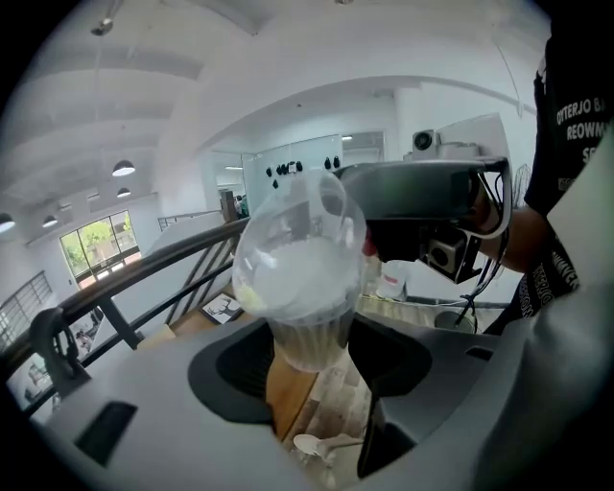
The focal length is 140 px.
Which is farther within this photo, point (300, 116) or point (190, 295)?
point (300, 116)

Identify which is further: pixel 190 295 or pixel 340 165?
pixel 340 165

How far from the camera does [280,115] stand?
2.623 m

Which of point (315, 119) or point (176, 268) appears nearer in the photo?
point (176, 268)

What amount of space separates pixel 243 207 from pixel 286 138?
283.5 cm

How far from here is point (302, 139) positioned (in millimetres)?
2930

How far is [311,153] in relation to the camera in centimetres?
302.8

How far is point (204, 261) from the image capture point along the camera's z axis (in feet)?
6.051

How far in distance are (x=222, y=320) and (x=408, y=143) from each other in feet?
11.154

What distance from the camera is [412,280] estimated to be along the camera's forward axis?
134.0 cm

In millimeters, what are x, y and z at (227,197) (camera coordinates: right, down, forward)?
(-1257, -740, 2033)

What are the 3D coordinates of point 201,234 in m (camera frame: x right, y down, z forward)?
(-0.535, -0.050, 0.632)

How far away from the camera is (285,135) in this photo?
3.015m

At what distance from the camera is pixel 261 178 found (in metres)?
3.791

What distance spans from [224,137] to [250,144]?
6.354 ft

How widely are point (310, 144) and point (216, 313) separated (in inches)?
141.26

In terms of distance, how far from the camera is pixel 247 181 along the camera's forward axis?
3.621 meters
